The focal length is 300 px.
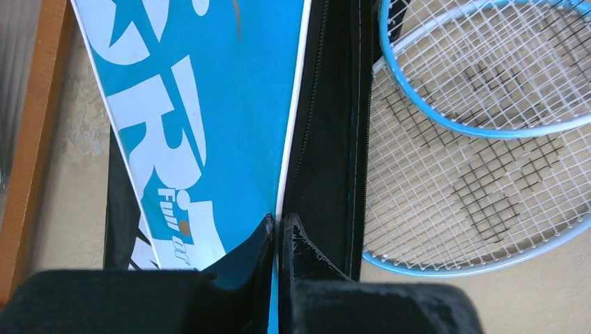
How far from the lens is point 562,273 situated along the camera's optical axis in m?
0.24

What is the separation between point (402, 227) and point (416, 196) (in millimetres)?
29

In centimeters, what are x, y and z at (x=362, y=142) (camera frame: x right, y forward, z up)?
(5.1, 24.3, 2.3)

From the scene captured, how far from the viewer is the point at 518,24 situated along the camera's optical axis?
0.21 meters

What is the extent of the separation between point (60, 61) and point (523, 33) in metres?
0.36

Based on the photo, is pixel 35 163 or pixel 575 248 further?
pixel 35 163

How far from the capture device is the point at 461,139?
0.23 metres

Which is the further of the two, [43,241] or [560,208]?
[43,241]

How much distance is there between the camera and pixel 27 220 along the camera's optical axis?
0.27 metres

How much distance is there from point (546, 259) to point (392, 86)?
187 mm

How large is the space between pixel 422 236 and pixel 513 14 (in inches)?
6.93

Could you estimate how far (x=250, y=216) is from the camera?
0.517 feet

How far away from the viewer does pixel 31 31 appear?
255 mm

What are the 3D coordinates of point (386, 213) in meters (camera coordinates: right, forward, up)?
(0.072, 0.248, -0.036)

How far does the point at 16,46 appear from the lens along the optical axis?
0.26m

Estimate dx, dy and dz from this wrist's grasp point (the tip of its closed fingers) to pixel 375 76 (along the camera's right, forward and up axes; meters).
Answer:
(0.066, 0.083, 0.098)

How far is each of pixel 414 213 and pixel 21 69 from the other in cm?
35.9

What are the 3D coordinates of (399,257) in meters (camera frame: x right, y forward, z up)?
(0.085, 0.253, -0.075)

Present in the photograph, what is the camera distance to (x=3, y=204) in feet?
0.91

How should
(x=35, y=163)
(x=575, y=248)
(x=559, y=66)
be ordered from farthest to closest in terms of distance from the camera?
(x=35, y=163) → (x=575, y=248) → (x=559, y=66)

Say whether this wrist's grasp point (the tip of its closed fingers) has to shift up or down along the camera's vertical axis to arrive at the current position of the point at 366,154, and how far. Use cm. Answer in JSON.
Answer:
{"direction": "up", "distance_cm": 3.7}

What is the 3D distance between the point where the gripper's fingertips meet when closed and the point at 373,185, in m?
0.12

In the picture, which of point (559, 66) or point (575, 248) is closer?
point (559, 66)

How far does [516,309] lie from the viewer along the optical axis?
0.817 ft

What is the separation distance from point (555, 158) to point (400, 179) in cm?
11.3

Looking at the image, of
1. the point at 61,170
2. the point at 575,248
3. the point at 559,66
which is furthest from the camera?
the point at 61,170

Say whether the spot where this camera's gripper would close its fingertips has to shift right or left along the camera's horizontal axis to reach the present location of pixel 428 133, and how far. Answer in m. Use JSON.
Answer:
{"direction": "right", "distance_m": 0.107}
